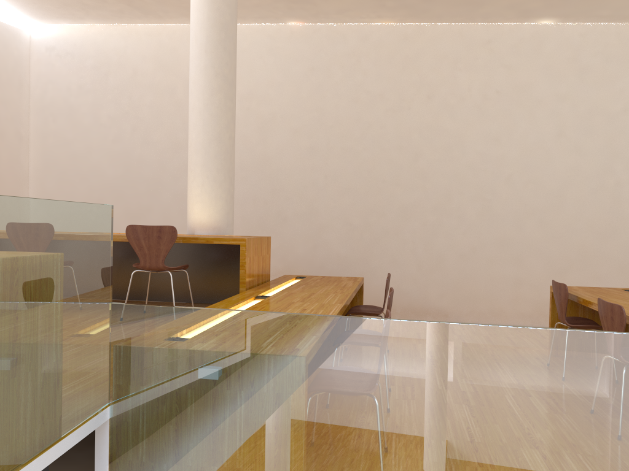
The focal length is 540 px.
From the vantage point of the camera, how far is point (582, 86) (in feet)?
19.6

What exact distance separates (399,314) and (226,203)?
257 cm

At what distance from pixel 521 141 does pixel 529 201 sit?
0.68 meters

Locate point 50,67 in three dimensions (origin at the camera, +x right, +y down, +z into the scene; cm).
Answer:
(-339, -216, 698)

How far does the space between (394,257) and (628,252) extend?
2.53 meters

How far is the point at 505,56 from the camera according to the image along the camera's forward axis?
6111 mm

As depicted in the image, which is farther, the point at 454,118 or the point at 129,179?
the point at 129,179

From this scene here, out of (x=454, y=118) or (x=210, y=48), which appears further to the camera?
(x=454, y=118)

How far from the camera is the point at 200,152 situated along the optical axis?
4863mm

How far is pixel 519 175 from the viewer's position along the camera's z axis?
6.11 meters

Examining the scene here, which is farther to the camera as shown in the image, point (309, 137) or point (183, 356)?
point (309, 137)

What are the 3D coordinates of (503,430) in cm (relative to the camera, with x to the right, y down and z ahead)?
(61, 63, 176)

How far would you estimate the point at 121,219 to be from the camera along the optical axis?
6.86 m

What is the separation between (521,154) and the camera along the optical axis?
20.0 feet

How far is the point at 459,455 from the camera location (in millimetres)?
1789

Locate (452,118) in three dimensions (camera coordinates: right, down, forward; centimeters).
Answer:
(157, -134, 621)

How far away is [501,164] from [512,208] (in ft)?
1.71

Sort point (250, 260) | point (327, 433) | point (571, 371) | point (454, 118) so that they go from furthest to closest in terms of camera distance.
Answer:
point (454, 118)
point (250, 260)
point (327, 433)
point (571, 371)

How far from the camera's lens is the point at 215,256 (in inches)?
189

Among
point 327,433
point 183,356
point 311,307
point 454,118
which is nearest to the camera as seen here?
point 327,433

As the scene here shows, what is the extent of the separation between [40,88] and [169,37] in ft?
6.06

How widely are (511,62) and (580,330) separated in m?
5.12

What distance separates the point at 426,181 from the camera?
6.27m
